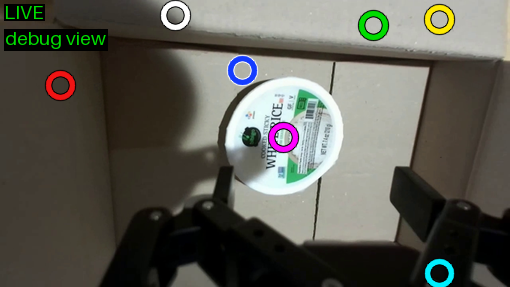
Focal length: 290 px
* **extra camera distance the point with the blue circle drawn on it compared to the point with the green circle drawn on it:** 7 centimetres
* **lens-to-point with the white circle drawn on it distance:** 22 centimetres
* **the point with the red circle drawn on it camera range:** 21 centimetres
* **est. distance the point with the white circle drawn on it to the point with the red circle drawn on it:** 10 centimetres
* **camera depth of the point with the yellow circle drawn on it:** 27 centimetres
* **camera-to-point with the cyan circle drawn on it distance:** 7 centimetres
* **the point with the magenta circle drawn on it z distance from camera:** 33 centimetres
